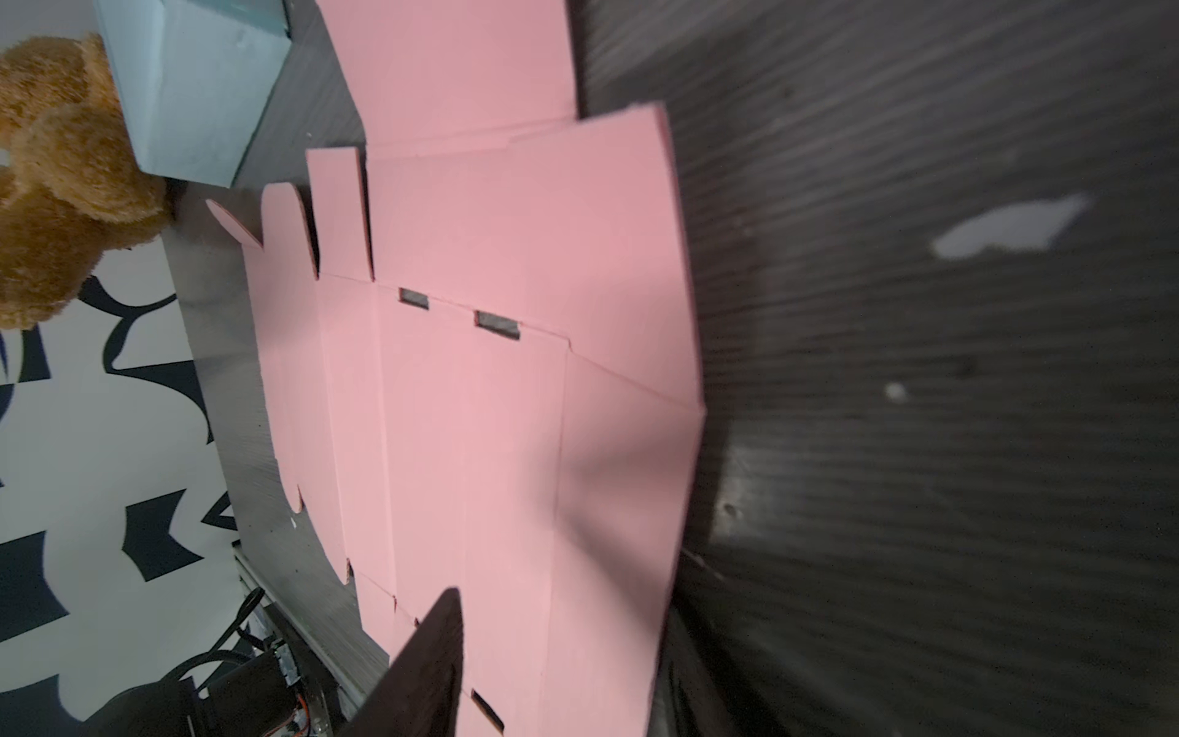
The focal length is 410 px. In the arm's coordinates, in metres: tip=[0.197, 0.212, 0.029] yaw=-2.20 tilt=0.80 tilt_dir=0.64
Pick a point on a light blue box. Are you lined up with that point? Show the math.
Light blue box: at (194, 54)
Where the gripper would land if lowered vertically: (589, 581)
Offset right in the image ≈ -0.188 m
Offset up in the image ≈ 0.149 m
Image right, in the arm's axes = (cos(yaw), sin(yaw)) = (cos(-2.20), sin(-2.20)) = (-0.589, -0.808)
Image up, in the arm's axes = (-sin(yaw), cos(yaw)) = (0.808, -0.589)
Move = offset right × image right + offset up × image up = -0.188 × (-0.589, -0.808) + 0.149 × (0.808, -0.589) = (0.231, 0.064) m
Target = tip + move = (0.197, 0.212) + (0.231, 0.064) = (0.428, 0.276) m
Length of the move = √(0.231² + 0.064²) = 0.240 m
Lined up (within 0.02 m)? 0.240 ≥ 0.02, so no
